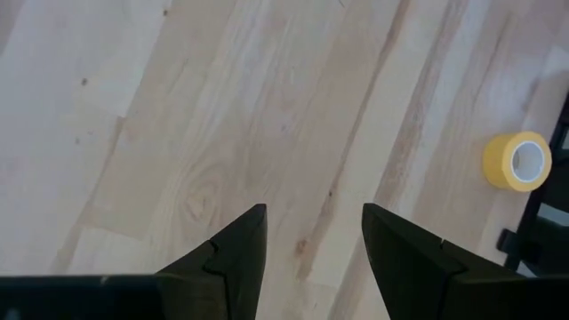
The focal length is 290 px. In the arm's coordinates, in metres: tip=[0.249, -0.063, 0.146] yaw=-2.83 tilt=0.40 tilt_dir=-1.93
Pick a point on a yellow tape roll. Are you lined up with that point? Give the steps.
Yellow tape roll: pixel (516, 163)
Where the gripper would land: (254, 178)
Gap right in the picture ≈ 0.269 m
Gap up in the picture ≈ 0.011 m
Picture right, in the arm's axes = (cos(yaw), sin(yaw)) = (cos(-2.83), sin(-2.83)) = (-0.952, -0.307)
Picture up, in the arm's axes = (-sin(yaw), cos(yaw)) = (0.307, -0.952)
Move = gap right * picture right + gap up * picture up = 0.269 * (-0.952, -0.307) + 0.011 * (0.307, -0.952) = (-0.253, -0.093) m
Target = tip + move = (0.249, -0.063) + (-0.253, -0.093) = (-0.004, -0.156) m
Distance to move = sqrt((-0.253)^2 + (-0.093)^2) = 0.270 m
Lined up (within 0.02 m)? 0.270 >= 0.02, so no
